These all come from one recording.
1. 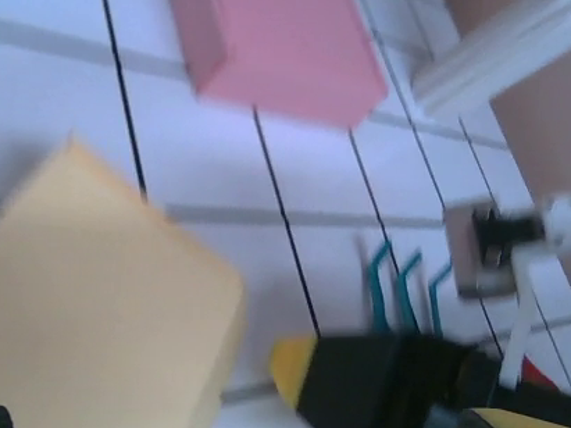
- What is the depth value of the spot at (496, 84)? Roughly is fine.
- 518mm.
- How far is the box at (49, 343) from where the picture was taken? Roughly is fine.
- 189mm.
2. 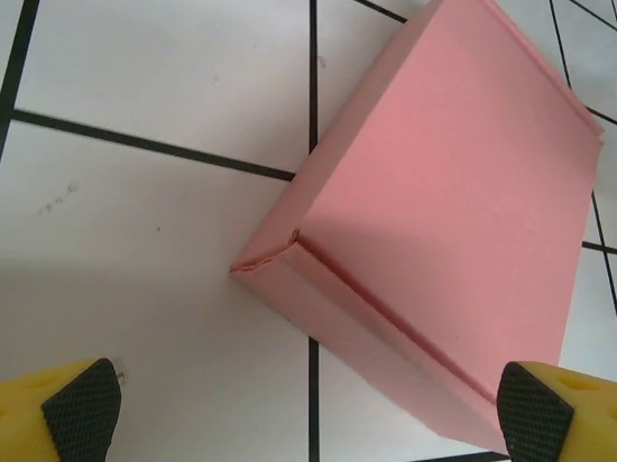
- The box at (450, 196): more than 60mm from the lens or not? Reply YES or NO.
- YES.
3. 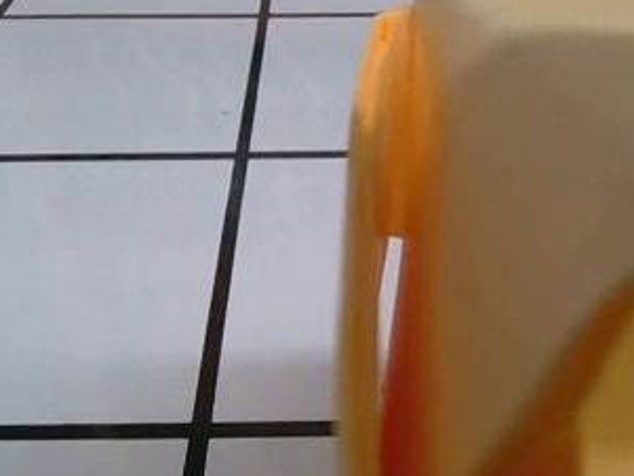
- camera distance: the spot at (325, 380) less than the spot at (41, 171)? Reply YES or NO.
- YES.
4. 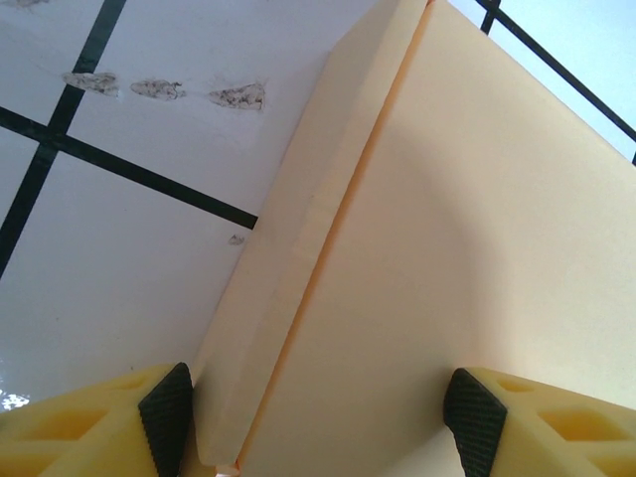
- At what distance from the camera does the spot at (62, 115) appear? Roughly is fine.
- 89mm.
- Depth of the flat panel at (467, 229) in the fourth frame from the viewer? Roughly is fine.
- 87mm.
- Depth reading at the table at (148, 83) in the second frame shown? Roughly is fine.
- 144mm.
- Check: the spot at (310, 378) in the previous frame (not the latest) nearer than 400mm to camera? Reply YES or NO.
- YES.
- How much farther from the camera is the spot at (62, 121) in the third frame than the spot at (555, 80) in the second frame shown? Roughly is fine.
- 62mm.
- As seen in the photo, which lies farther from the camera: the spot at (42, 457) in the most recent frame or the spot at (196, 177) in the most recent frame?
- The spot at (196, 177) in the most recent frame.
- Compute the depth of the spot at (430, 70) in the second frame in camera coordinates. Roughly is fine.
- 154mm.
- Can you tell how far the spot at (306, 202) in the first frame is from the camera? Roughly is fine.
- 375mm.
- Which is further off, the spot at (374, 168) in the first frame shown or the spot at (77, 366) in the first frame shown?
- The spot at (374, 168) in the first frame shown.
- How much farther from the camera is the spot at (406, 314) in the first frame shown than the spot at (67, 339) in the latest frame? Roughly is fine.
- 290mm.
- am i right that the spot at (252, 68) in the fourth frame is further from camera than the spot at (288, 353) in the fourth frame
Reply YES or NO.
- YES.
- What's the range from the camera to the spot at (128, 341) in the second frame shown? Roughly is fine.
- 122mm.
